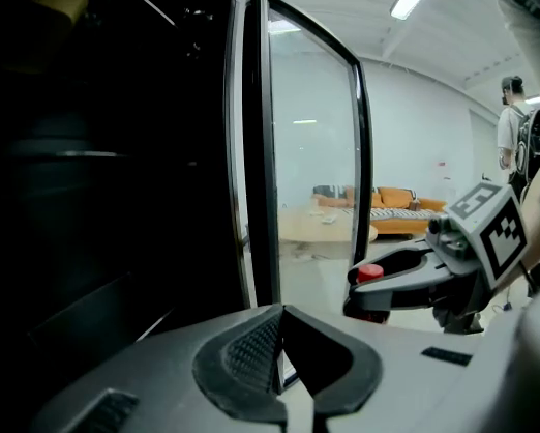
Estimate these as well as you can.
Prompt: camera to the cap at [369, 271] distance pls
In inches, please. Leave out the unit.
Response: 5.4

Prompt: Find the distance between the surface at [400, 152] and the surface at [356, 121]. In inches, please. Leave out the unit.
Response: 94.0

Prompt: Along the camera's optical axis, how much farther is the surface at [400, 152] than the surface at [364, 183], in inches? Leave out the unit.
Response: 55.9

